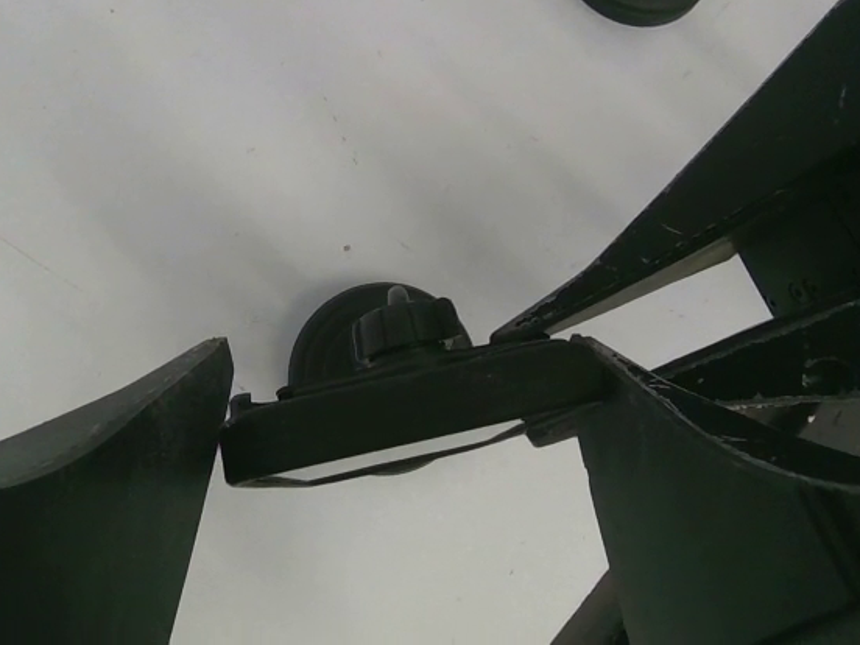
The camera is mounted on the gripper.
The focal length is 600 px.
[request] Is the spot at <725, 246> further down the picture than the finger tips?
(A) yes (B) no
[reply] (B)
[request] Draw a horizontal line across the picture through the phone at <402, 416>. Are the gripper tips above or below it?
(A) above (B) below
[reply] (A)
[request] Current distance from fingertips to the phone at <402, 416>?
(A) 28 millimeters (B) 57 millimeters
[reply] (A)
